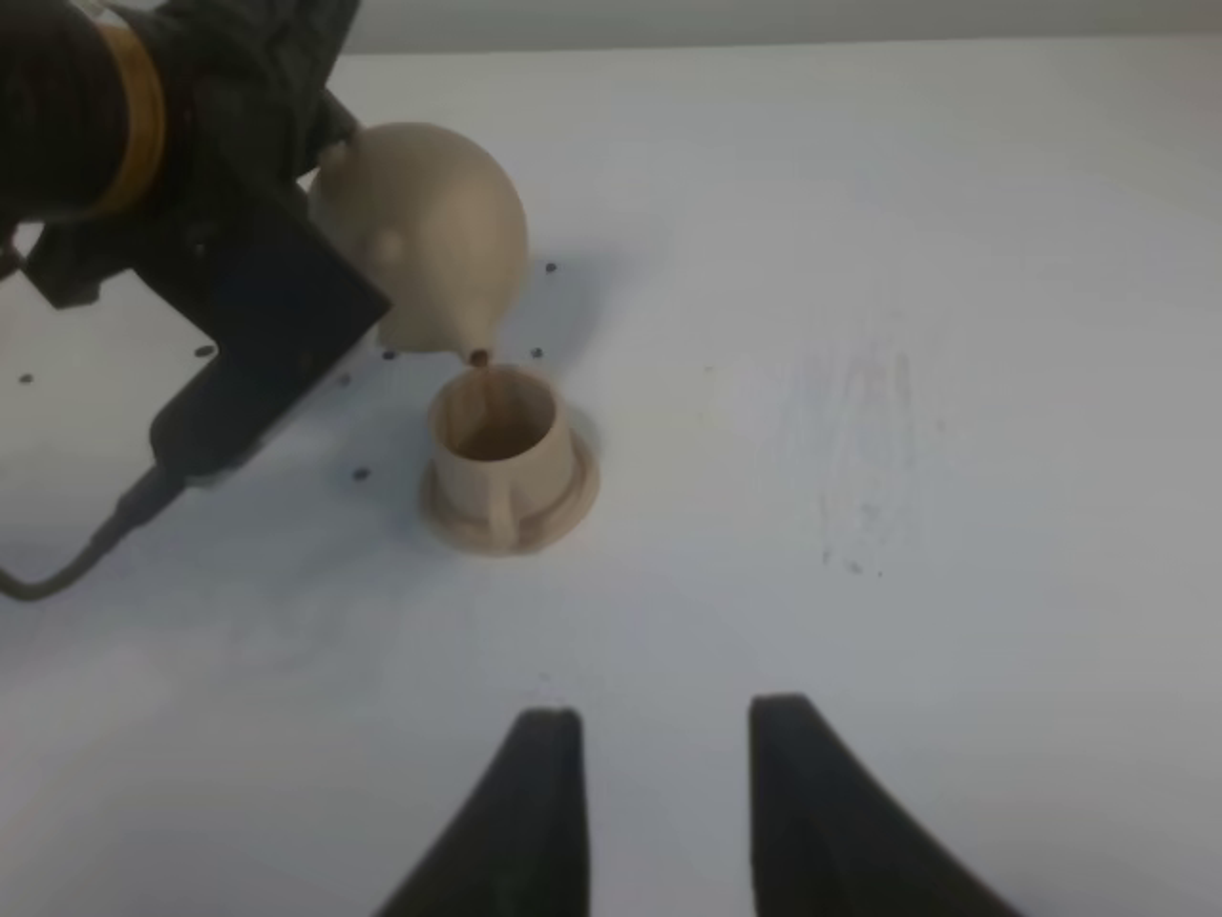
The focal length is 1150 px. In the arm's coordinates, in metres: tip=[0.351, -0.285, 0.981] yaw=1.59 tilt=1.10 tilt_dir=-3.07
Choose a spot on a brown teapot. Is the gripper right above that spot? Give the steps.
Brown teapot: pixel (449, 228)
Going straight down, the gripper lands: below the picture
Offset right in the picture: about -0.063 m
Offset up in the picture: about 0.229 m
Picture right, in the arm's axes = (cos(yaw), sin(yaw)) = (cos(1.59), sin(1.59)) = (-0.019, 1.000)
Picture up, in the arm's axes = (-sin(yaw), cos(yaw)) = (-1.000, -0.019)
Move = offset right * picture right + offset up * picture up = -0.063 * (-0.019, 1.000) + 0.229 * (-1.000, -0.019) = (-0.228, -0.067) m
Target = tip + move = (0.351, -0.285) + (-0.228, -0.067) = (0.123, -0.352) m
Distance to move = sqrt((-0.228)^2 + (-0.067)^2) = 0.238 m
Lined up (within 0.02 m)? 0.238 >= 0.02, so no
